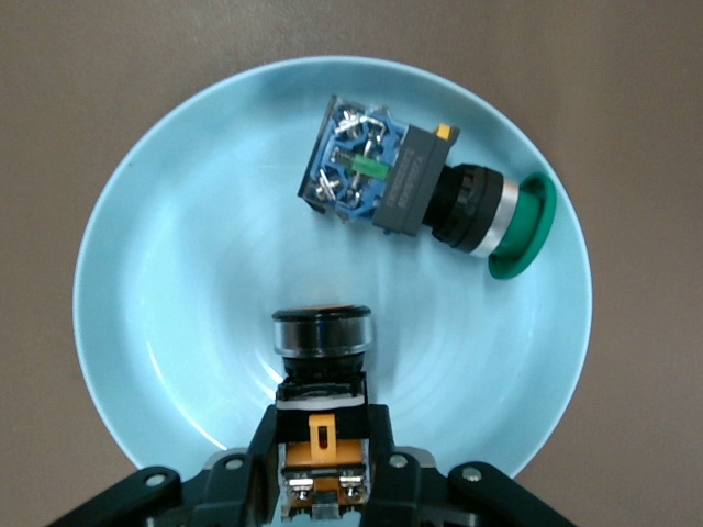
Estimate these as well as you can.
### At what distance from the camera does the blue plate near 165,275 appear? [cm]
Roughly 16 centimetres.

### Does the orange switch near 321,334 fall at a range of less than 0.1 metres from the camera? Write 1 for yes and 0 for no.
0

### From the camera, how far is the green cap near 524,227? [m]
Roughly 0.14 metres.

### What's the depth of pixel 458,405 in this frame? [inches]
Roughly 7 inches.

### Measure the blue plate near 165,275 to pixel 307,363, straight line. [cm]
Roughly 7 centimetres.

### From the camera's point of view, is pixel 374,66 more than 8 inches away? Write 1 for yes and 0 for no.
0

